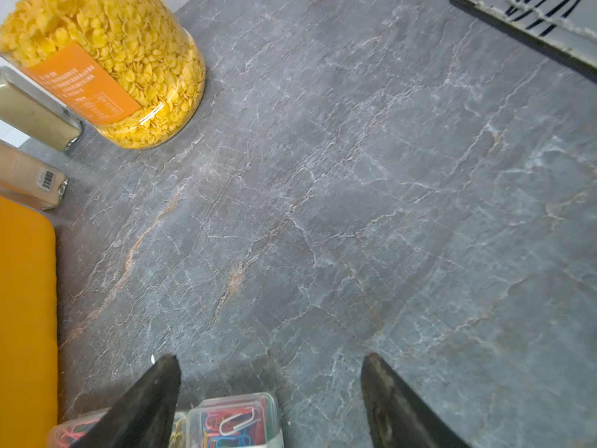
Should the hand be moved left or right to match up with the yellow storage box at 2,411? left
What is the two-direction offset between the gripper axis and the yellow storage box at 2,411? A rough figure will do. 0.18 m to the left, then 0.09 m down
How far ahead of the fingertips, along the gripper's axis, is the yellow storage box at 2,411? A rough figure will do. 0.03 m
